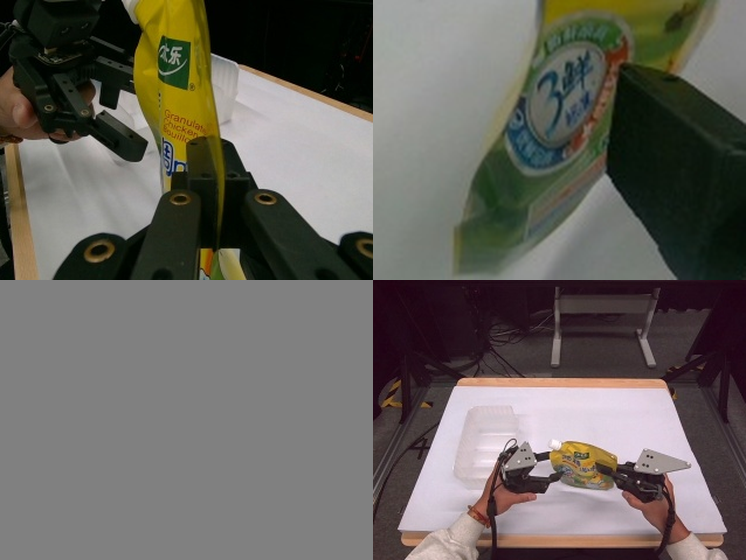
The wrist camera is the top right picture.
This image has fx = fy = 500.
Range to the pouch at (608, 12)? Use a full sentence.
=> In camera coordinates, the pouch at (608, 12) has a depth of 118 mm.
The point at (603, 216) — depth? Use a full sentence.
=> Measured from the camera, the point at (603, 216) is 233 mm away.
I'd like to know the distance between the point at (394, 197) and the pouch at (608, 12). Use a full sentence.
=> The distance separating the point at (394, 197) and the pouch at (608, 12) is roughly 141 mm.
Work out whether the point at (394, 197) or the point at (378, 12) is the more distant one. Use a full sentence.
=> In this photo, of the point at (394, 197) and the point at (378, 12), the more distant one is the point at (378, 12).
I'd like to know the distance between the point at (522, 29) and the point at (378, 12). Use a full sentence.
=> The 3D distance between the point at (522, 29) and the point at (378, 12) comes to 93 mm.
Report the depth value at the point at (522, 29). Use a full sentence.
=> The estimated depth of the point at (522, 29) from the camera is 317 mm.
